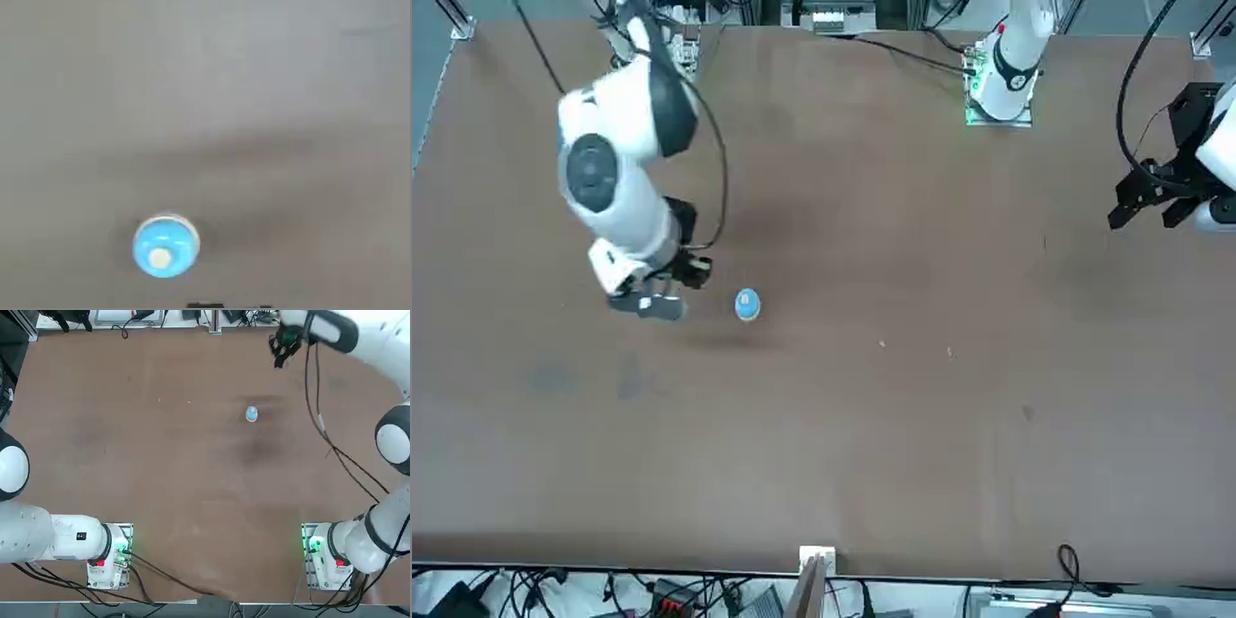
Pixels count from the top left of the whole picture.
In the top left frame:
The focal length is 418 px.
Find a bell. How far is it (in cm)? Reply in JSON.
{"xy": [166, 248], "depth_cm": 39.3}
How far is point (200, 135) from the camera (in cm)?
40.0
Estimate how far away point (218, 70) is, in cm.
38.5
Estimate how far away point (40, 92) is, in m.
0.386
